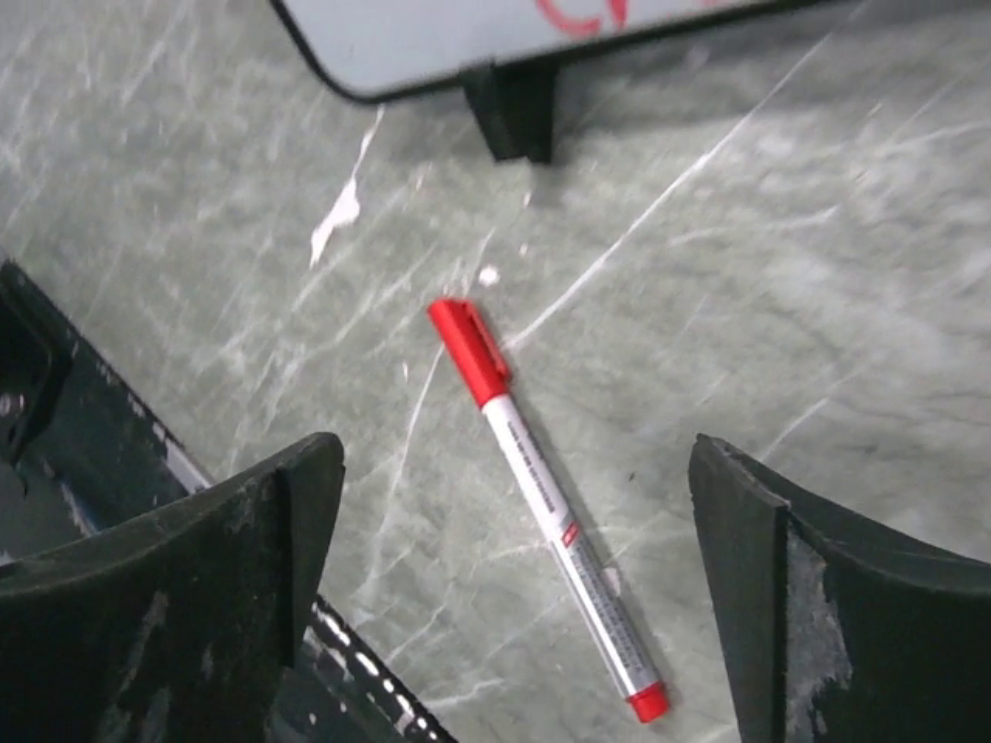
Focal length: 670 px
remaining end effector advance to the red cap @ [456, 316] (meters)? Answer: 0.074
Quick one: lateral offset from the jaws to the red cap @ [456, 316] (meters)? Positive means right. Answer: -0.023
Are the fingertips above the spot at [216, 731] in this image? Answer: yes
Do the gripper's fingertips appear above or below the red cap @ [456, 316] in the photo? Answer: below
